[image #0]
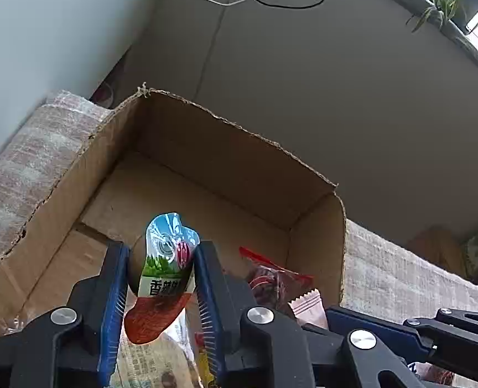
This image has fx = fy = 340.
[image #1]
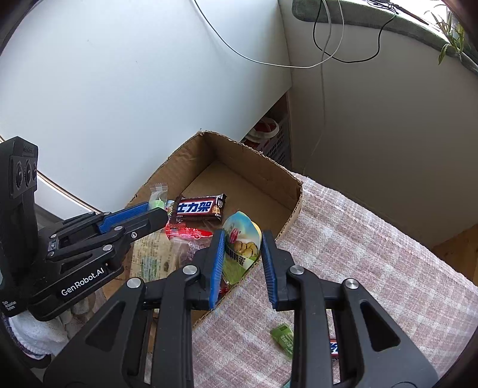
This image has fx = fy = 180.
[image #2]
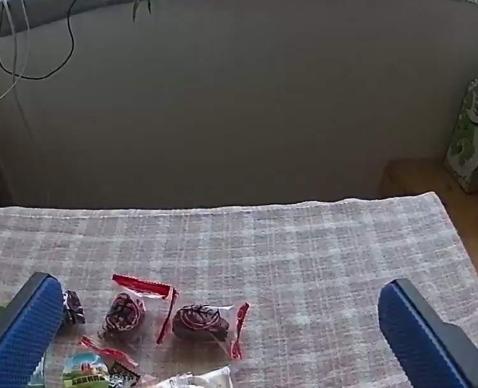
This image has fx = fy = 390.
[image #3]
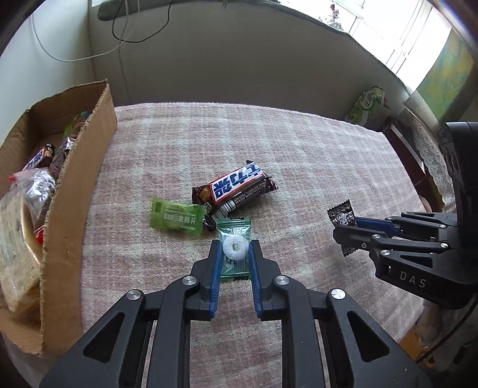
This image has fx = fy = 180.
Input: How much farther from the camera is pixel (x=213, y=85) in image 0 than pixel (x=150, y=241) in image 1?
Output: 18.0 in.
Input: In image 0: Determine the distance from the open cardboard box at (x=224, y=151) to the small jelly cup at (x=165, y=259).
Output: Roughly 6.1 in.
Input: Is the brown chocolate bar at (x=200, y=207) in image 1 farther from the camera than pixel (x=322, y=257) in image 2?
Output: No.
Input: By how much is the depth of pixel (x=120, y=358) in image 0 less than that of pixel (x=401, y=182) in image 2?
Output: 29.3 in.
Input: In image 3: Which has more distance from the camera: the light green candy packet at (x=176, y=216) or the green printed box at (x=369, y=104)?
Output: The green printed box.
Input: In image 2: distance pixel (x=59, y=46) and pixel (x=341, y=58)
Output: Roughly 22.2 in.
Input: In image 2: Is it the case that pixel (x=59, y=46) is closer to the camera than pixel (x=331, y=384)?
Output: No.
